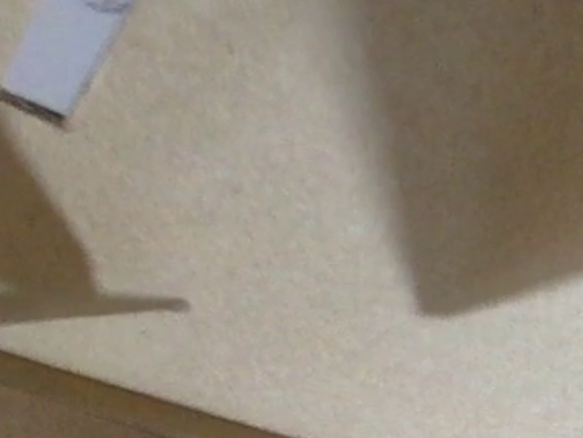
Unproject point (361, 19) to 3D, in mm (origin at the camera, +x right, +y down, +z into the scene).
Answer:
(6, -17, 70)

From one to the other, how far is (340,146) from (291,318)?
0.093 ft

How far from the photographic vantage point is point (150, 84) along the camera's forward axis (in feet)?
0.244

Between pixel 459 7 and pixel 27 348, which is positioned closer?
pixel 459 7

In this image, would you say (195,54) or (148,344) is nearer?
(195,54)

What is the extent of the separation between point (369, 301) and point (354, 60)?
1.36 inches

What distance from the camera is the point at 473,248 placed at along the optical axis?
0.296 ft

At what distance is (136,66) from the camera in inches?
2.86

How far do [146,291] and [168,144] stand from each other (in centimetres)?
2.4

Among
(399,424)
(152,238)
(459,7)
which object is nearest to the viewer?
(459,7)

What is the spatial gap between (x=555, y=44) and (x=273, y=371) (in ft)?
0.192

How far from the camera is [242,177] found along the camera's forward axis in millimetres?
83

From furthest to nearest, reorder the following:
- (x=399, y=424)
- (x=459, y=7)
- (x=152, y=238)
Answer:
(x=399, y=424) > (x=152, y=238) > (x=459, y=7)

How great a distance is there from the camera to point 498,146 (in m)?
0.080

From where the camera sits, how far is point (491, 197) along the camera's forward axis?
0.084 m

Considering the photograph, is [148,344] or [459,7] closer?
[459,7]

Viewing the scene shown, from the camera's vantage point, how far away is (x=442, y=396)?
11.4 centimetres

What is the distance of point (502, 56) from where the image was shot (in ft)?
0.238

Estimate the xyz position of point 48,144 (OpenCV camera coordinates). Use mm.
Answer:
(-24, -7, 80)

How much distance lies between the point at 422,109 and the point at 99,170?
1.29 inches

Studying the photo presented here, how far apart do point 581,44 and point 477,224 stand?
0.023 metres

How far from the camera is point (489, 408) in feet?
0.380

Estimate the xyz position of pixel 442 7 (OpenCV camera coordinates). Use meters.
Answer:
(0.013, -0.018, 0.069)
